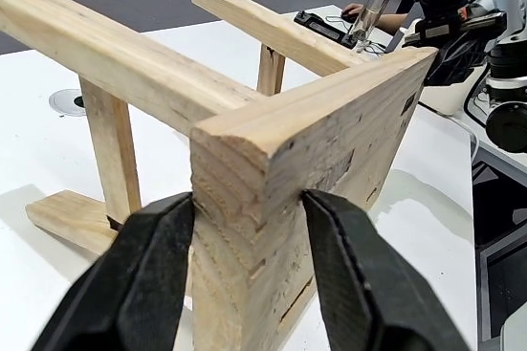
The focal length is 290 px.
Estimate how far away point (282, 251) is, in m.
0.108
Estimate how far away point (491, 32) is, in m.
0.302
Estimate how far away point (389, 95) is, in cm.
15.2
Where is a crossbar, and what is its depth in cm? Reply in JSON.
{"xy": [114, 156], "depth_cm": 16.9}
